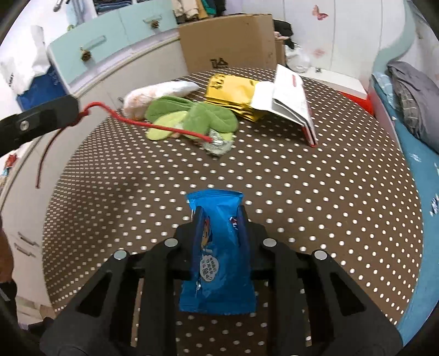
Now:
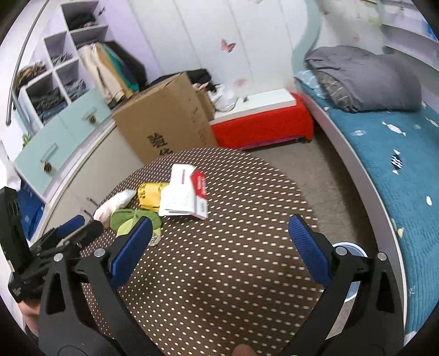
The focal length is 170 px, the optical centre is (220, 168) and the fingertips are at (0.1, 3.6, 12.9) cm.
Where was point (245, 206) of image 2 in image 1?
[361, 152]
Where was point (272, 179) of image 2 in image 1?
[385, 139]
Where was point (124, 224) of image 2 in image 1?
[169, 116]
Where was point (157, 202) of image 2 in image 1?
[240, 98]
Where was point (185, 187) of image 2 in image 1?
[298, 91]
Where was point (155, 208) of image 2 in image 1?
[233, 105]
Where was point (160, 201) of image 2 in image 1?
[252, 95]
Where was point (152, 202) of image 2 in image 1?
[231, 97]
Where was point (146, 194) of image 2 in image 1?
[225, 85]
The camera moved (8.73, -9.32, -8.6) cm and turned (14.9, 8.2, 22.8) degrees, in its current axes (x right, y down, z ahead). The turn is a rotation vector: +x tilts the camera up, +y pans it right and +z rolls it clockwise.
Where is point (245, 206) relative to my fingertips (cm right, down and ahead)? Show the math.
In image 1: (361, 152)
Lens distortion: too large to triangulate
Estimated depth ≈ 25.4 cm
Right of the camera = (x − centre x) × depth ÷ focal length = (245 − 220) × 25.4 ÷ 170 = 3.7 cm
Down from the camera = (y − centre y) × depth ÷ focal length = (206 − 168) × 25.4 ÷ 170 = 5.7 cm
Offset = (right, down, depth) − fingertips = (3.7, 5.7, 25.4) − (0.1, 3.6, 12.9) = (3.6, 2.1, 12.5) cm
Between the fingers? no
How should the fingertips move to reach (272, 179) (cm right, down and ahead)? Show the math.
In image 1: (385, 139)
Lens distortion: too large to triangulate
Estimated depth ≈ 27.3 cm
Right of the camera ≈ 8.7 cm
Down from the camera ≈ 1.8 cm
Offset = (right, down, depth) − fingertips = (8.7, 1.8, 27.3) − (0.1, 3.6, 12.9) = (8.6, -1.8, 14.4) cm
Between the fingers? no
